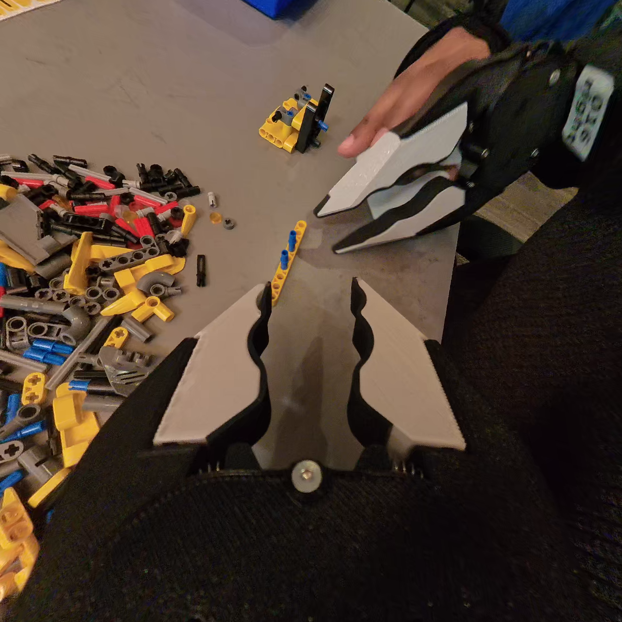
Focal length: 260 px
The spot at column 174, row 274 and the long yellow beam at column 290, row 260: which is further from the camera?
long yellow beam at column 290, row 260

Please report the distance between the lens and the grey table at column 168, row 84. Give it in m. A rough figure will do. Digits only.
0.21

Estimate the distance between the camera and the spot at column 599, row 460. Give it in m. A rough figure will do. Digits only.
0.12

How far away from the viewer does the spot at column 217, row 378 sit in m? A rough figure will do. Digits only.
0.08

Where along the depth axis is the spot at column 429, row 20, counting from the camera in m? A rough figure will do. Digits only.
2.17

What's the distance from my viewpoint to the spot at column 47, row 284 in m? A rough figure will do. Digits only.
0.14

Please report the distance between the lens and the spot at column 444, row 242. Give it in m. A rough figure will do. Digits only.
0.25

